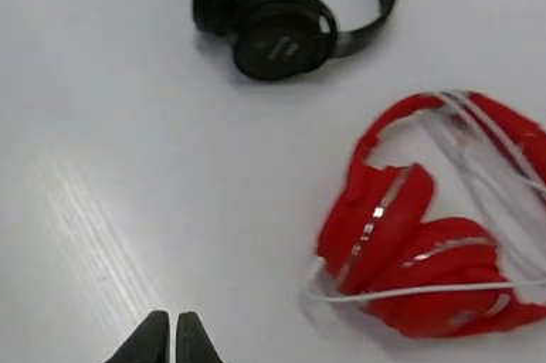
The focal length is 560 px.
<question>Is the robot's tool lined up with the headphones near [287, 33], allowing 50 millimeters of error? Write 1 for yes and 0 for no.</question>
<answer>0</answer>
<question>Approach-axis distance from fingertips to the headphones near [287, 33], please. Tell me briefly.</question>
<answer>285 millimeters along the approach axis.</answer>
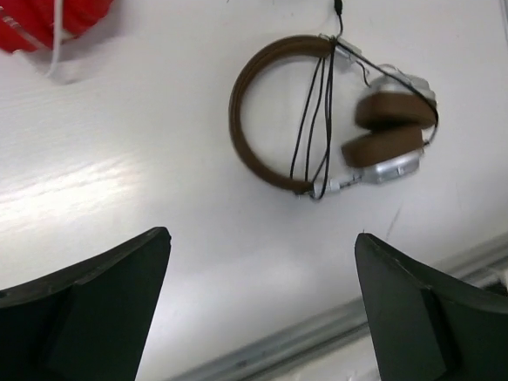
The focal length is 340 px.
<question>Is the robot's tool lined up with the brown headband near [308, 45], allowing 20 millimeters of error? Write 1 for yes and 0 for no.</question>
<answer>0</answer>
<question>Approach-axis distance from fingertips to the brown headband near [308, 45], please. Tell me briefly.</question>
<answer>246 millimeters along the approach axis.</answer>
